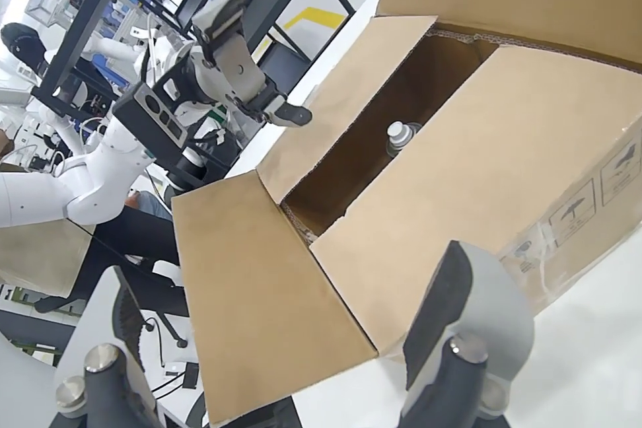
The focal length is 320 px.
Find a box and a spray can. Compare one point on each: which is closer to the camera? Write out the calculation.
Box: at (535, 24), depth ≈ 20.8 cm
Spray can: at (400, 133), depth ≈ 32.1 cm
Depths: 20.8 < 32.1
Closer: box
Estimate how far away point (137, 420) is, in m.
0.067
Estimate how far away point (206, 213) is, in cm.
36.4
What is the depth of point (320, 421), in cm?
40.6
